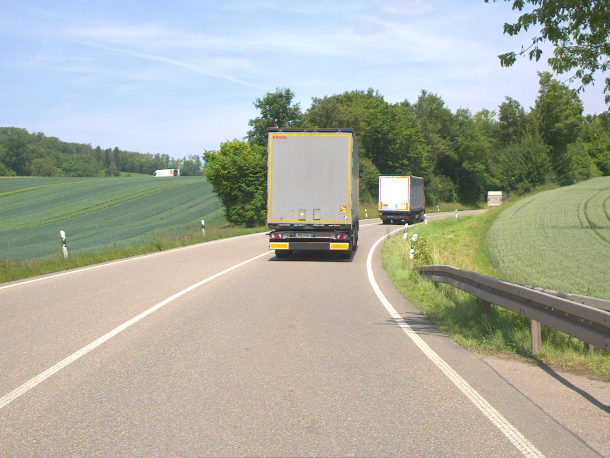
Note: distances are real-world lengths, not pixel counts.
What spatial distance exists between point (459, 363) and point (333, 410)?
3.65 metres

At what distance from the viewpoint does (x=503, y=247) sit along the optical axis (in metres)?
75.1

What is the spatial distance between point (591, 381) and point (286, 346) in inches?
158

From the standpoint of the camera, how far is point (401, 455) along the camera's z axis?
8137mm

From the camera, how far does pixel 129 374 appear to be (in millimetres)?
12215

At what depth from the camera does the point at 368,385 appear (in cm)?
1146

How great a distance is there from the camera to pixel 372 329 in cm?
1695

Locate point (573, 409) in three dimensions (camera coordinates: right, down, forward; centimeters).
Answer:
(209, 140, 1022)

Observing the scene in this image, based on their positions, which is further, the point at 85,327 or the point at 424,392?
the point at 85,327

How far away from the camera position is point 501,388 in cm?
1142

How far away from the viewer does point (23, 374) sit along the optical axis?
1203 cm

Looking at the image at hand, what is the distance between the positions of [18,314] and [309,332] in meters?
4.89

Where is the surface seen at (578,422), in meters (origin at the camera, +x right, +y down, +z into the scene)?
(1.99, 1.40, 9.54)

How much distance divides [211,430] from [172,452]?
0.93m

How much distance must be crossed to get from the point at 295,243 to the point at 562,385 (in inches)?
1055

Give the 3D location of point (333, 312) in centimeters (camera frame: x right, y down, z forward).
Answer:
(44, 126, 1984)

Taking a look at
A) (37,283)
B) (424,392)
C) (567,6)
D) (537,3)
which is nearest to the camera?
(424,392)

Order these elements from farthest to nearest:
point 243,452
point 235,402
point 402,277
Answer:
point 402,277 > point 235,402 > point 243,452

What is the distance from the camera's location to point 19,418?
946 cm

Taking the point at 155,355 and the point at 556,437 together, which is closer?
the point at 556,437

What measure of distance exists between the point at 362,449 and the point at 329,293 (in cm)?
1580

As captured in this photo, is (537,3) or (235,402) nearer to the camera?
(235,402)

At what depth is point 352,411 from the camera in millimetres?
9967
